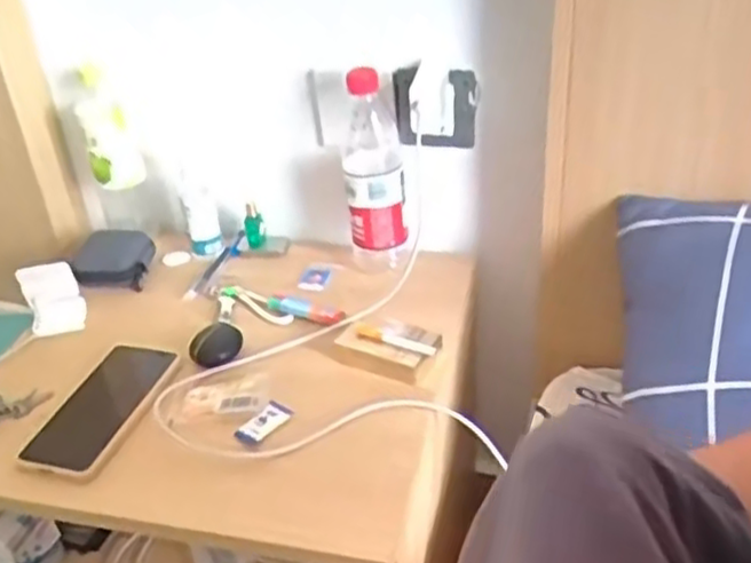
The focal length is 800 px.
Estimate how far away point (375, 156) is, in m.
0.830
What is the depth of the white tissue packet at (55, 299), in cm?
84.1
